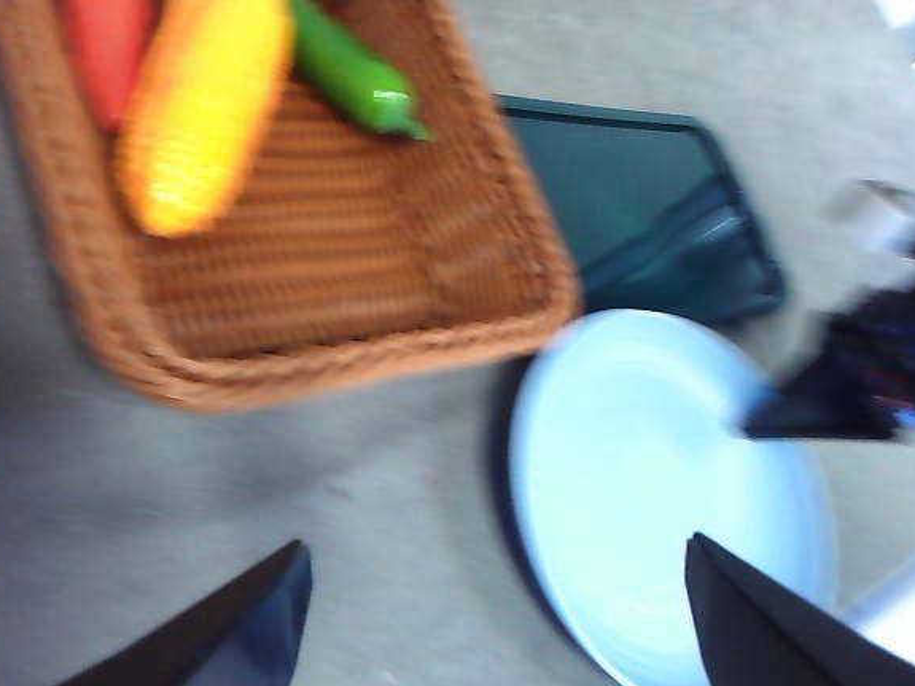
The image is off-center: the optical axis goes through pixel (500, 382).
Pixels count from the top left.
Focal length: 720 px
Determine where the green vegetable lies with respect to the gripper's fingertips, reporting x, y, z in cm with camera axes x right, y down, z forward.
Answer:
(-7.0, -17.6, 21.8)
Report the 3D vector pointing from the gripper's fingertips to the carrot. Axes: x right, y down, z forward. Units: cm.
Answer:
(-15.3, -16.0, 15.9)
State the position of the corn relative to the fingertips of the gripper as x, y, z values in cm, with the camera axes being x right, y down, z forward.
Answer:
(-11.2, -13.4, 14.9)
